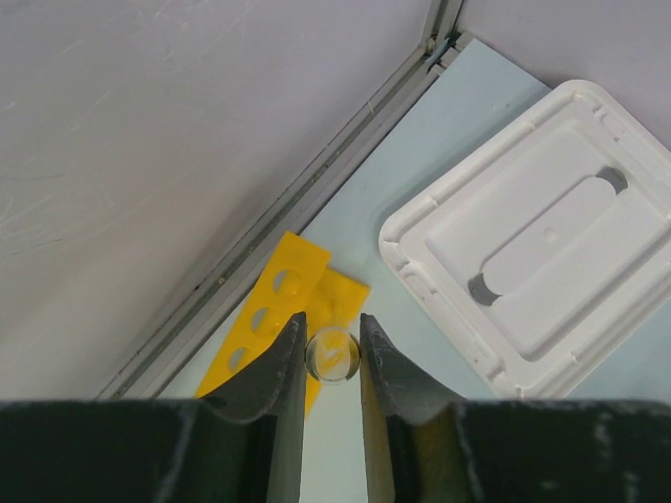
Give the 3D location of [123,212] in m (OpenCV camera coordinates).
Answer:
(-0.138, -0.027, 0.261)

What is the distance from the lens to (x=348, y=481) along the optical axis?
0.351 meters

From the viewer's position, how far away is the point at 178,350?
41.3 cm

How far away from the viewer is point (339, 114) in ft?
1.446

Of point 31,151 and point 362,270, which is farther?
point 362,270

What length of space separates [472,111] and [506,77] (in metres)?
0.060

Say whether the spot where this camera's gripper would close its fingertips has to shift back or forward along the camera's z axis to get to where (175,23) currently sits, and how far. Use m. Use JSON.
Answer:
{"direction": "forward", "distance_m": 0.046}

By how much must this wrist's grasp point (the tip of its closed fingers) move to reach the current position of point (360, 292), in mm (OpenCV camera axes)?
(22, 18, 236)

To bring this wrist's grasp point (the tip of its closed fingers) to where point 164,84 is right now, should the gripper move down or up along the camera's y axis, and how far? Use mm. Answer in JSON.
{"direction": "up", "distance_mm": 108}

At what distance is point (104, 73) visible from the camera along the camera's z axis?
0.601 feet

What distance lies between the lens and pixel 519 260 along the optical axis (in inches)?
15.45

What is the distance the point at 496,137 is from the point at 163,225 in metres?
0.328

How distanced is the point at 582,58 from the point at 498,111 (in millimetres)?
89

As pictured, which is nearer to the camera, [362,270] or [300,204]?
[362,270]

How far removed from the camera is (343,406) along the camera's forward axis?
365 millimetres

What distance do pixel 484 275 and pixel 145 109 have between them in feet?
1.023

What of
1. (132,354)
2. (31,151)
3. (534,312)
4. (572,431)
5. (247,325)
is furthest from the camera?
(132,354)

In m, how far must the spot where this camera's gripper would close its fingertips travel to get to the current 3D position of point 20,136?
0.151

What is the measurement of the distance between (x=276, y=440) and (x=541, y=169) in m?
0.436

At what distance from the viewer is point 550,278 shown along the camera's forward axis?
0.389 metres

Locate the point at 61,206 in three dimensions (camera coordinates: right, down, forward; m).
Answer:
(-0.148, -0.026, 0.216)

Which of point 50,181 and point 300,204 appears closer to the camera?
point 50,181

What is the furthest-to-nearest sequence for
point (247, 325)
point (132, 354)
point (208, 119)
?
point (132, 354) → point (247, 325) → point (208, 119)

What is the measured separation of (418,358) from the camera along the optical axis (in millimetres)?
373

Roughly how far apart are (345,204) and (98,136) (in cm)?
24.5

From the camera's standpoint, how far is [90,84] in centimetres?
18.1

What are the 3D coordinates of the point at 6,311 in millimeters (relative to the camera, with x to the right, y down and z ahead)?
(-192, 33, 235)
